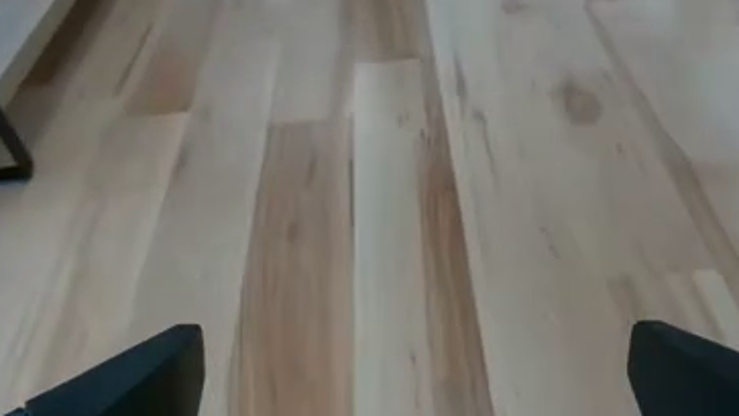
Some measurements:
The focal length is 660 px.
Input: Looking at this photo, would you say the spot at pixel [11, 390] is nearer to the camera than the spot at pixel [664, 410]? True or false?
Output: False
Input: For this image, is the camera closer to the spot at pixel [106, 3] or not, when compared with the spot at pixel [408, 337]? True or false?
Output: False
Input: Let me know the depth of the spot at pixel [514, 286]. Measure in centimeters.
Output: ~24.1 cm
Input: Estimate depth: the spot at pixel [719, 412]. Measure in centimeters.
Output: ~8.4 cm
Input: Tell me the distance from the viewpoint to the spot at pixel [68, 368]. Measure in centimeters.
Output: ~23.5 cm
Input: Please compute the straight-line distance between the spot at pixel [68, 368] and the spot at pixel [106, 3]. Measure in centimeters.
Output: ~31.6 cm
